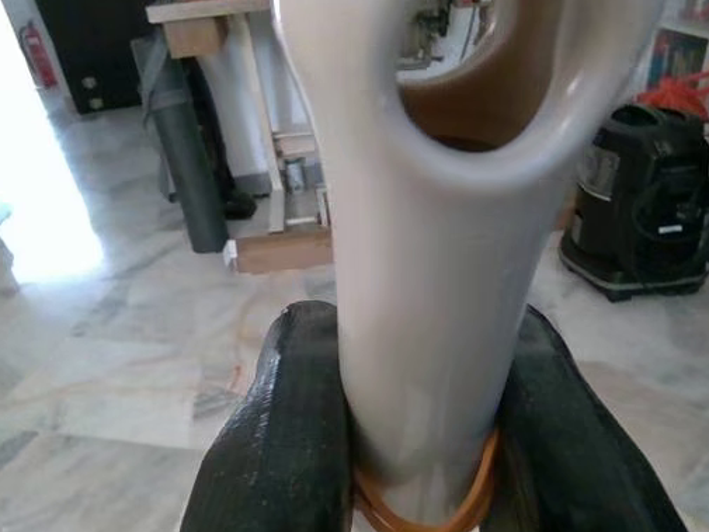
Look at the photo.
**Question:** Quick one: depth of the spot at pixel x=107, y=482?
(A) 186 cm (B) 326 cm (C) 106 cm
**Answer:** C

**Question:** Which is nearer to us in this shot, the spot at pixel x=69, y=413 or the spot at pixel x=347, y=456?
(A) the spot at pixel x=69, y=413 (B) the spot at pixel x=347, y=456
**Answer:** B

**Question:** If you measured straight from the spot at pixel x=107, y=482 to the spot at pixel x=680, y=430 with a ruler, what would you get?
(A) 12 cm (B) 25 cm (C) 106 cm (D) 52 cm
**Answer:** C

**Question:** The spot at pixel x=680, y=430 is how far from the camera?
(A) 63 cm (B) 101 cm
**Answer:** B

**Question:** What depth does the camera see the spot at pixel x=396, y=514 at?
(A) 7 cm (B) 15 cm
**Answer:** A

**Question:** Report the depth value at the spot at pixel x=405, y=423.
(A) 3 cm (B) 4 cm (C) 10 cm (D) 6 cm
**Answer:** D

